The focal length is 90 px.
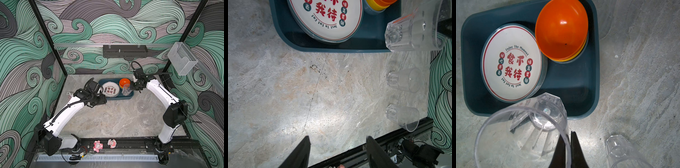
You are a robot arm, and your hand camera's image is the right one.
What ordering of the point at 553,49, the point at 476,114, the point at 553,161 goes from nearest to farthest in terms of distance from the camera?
1. the point at 553,161
2. the point at 553,49
3. the point at 476,114

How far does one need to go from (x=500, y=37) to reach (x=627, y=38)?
34.6cm

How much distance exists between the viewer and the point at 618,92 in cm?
24.8

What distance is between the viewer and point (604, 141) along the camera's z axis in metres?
0.259

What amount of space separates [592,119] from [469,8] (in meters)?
0.542

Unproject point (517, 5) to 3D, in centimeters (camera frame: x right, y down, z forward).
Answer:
(-11.7, -16.9, 21.5)

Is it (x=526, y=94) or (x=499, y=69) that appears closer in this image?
(x=526, y=94)

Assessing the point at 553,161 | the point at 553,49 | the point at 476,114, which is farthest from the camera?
the point at 476,114

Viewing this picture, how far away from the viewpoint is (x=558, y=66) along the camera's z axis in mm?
272

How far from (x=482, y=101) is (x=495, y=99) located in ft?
0.104

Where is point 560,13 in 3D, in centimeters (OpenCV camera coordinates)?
(-1.6, -13.8, 19.6)

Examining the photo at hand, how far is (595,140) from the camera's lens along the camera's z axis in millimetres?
264

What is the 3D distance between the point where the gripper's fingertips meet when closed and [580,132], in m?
0.196

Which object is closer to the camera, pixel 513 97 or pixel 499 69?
pixel 513 97

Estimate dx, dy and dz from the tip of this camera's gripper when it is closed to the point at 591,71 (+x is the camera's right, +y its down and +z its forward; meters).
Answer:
(0.062, -0.080, 0.146)

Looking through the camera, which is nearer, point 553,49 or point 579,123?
point 553,49

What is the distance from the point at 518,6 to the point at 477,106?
26.8 centimetres

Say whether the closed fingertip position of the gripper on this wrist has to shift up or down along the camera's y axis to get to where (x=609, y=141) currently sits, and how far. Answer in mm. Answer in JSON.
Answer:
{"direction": "down", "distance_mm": 94}

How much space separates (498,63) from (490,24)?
0.327 feet

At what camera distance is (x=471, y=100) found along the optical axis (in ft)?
0.855

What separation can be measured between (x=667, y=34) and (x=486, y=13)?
441mm

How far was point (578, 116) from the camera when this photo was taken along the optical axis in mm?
196

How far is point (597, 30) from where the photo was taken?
0.185m

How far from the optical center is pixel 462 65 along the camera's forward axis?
252 millimetres

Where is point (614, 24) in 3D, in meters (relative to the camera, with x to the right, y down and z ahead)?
(0.121, -0.146, 0.244)

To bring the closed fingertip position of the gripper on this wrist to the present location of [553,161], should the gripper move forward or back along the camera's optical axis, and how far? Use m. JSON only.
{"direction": "back", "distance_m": 0.034}

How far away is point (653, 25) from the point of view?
0.747 feet
